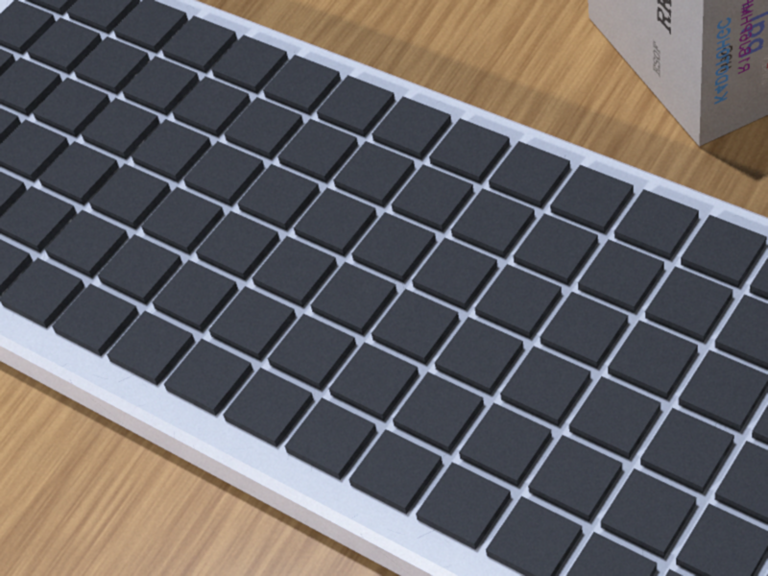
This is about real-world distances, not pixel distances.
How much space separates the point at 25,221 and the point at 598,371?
165 mm

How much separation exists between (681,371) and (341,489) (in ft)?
0.283

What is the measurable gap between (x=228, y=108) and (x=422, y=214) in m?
0.072

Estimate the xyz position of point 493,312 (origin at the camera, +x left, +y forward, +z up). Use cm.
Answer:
(-2.8, 40.9, -0.6)

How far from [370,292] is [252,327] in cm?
3.2

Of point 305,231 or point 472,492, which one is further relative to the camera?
point 305,231

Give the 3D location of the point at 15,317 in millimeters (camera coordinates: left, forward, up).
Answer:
(98, 433, -8)

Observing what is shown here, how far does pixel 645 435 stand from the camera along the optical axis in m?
0.385

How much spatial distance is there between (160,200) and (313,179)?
4.3 cm

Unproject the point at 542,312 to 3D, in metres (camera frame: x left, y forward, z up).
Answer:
(-0.040, 0.407, -0.006)

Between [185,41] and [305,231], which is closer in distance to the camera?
[305,231]

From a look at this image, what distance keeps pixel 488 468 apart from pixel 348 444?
0.034m

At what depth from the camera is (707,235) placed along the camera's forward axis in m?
0.415

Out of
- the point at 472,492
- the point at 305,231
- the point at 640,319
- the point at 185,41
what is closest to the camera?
the point at 472,492

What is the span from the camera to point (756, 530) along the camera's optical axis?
363 mm

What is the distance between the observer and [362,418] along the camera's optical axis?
39.5 cm

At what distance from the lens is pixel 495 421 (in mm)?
390

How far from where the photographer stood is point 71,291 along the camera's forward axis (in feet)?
1.419

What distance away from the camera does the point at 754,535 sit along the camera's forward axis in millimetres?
363

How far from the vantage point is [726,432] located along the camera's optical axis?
1.245 feet

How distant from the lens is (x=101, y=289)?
0.431 metres

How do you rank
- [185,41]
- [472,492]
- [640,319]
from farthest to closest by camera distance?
[185,41] > [640,319] > [472,492]

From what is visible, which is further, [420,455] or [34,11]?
[34,11]
